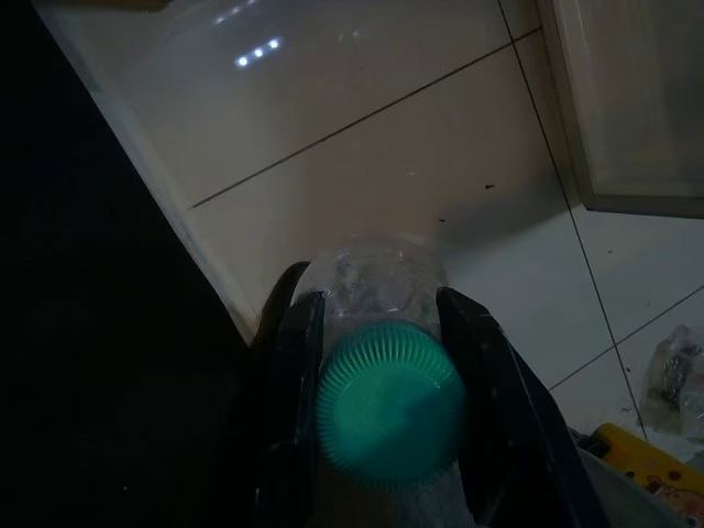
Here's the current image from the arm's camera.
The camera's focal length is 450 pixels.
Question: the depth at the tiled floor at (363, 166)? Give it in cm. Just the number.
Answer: 68.4

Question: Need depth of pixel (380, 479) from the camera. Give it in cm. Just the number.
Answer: 7.7

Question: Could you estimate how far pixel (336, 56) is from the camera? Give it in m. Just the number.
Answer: 0.646

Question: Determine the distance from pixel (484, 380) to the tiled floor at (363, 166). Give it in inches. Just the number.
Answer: 24.8

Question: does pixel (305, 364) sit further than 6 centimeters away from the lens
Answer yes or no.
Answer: yes

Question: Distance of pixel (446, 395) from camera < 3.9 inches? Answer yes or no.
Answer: yes

